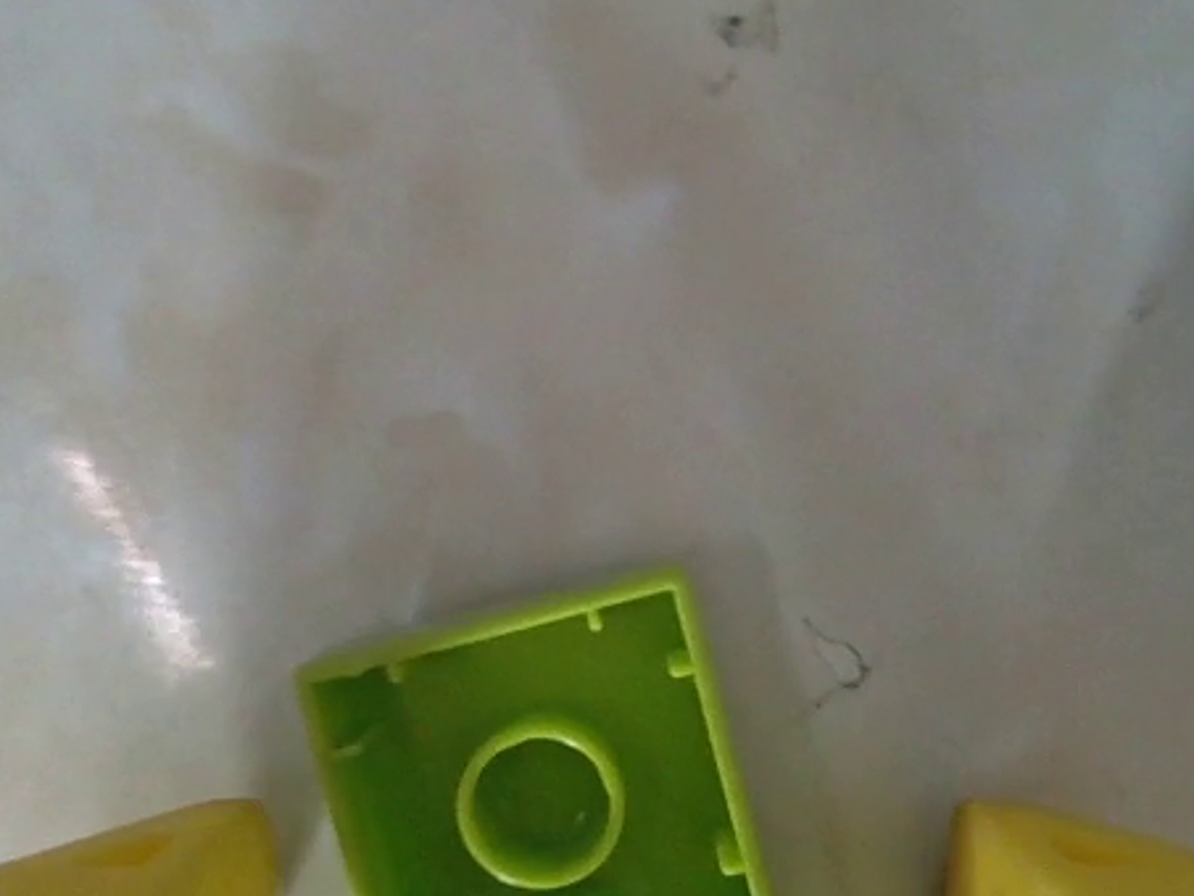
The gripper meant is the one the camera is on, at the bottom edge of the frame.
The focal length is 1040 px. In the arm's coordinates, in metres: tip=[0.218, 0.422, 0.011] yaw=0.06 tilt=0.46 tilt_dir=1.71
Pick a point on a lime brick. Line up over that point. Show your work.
Lime brick: pixel (549, 870)
Where the gripper would land: (608, 853)
Gap right in the image ≈ -0.005 m
Gap up in the image ≈ 0.003 m
Image right, in the arm's axes = (cos(yaw), sin(yaw)) = (cos(0.06), sin(0.06)) = (0.998, 0.060)
Image up, in the arm's axes = (-sin(yaw), cos(yaw)) = (-0.060, 0.998)
Move = gap right × image right + gap up × image up = -0.005 × (0.998, 0.060) + 0.003 × (-0.060, 0.998) = (-0.005, 0.003) m
New position = tip + move = (0.218, 0.422) + (-0.005, 0.003) = (0.213, 0.425) m
Distance to move = √((-0.005)² + 0.003²) = 0.006 m
Lined up before moving (within 0.02 m)? 0.006 < 0.02, so yes
